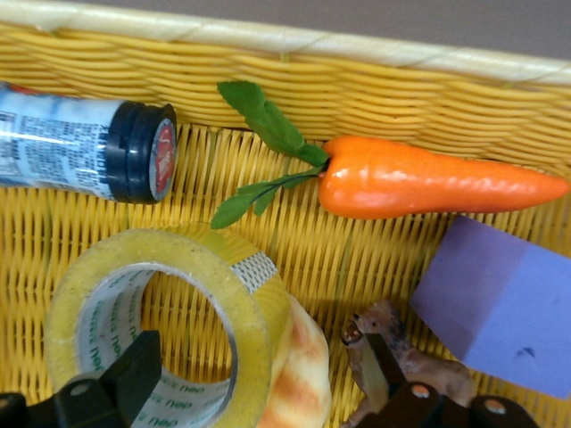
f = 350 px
Q: Forward distance along the gripper's pointing direction, fingertips to the carrot seen at 371,178, in cm?
A: Roughly 1.0 cm
Q: How far is the purple block laterally from where the fingertips are, in cm?
A: Right 10.2 cm
Q: In gripper-forward terms, how far away is the tape from the tips, in cm?
A: Roughly 0.5 cm
Q: Say how far the tool tip is from the yellow basket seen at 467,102. (Unit: cm)
A: Roughly 14.1 cm
Q: For this frame, decide whether the end effector is aligned with the tape to within 4 cm. True or false?
A: False
Q: lateral delta fingertips to the carrot seen at 371,178
(Unit: cm)
A: Right 5.1 cm
Q: From the camera, how far is the purple block, in cm?
A: Roughly 15.3 cm
